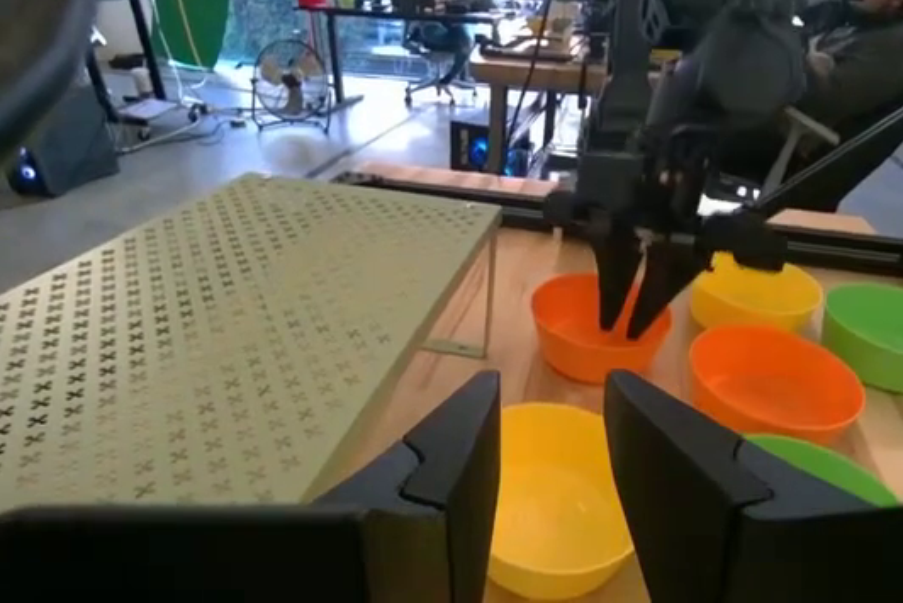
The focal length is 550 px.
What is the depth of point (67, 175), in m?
3.03
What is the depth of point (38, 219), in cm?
274.9
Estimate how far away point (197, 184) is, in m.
3.21
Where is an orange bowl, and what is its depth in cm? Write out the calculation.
Location: (583, 350)
Edge pixels: (533, 311), (657, 348)
Apparent span = √((657 - 533)² + (348 - 311)²) = 129 px
Physical span ≈ 10.7 cm
Distance = focal length × physical span / apparent span = 550 × 10.7 / 129 = 45.6 cm
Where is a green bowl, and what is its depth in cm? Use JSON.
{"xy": [813, 452], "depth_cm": 33.3}
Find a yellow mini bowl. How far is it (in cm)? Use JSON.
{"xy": [783, 294], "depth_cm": 53.8}
